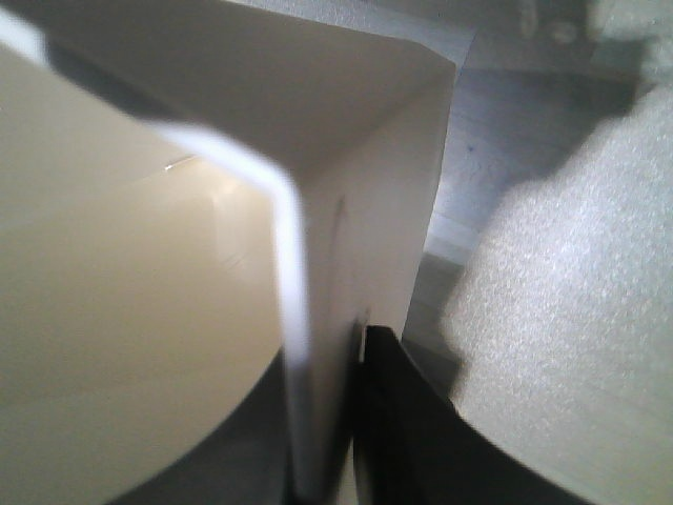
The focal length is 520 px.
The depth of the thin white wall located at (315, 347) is 8 cm.
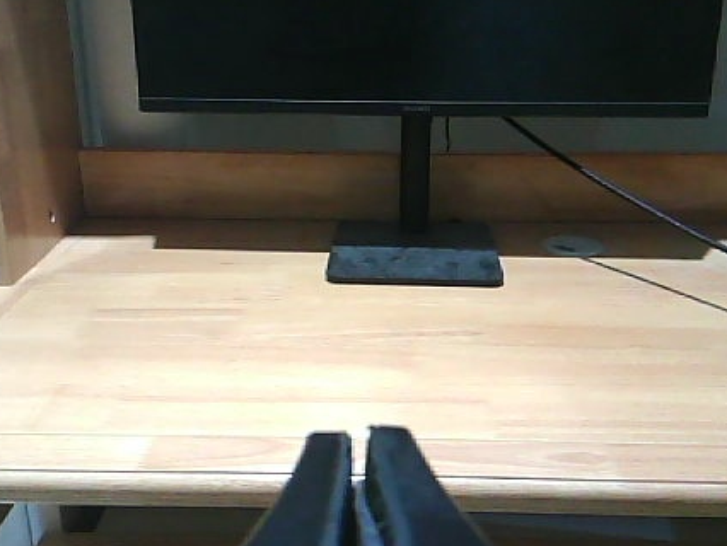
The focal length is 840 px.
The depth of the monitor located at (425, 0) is 78 cm.
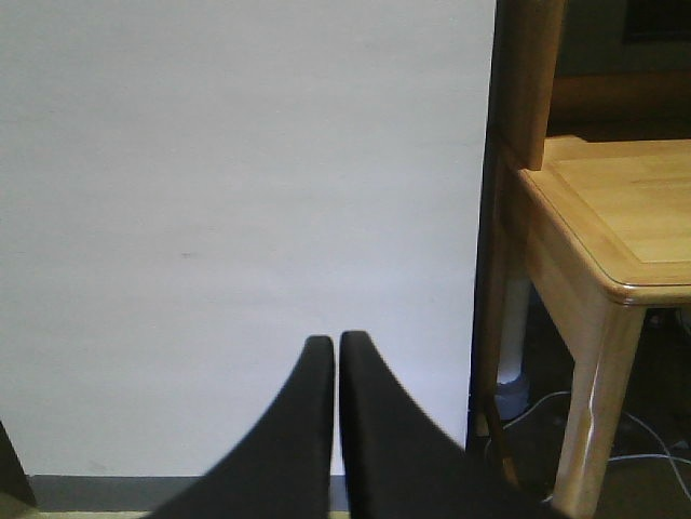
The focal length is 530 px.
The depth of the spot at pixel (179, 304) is 88 cm.
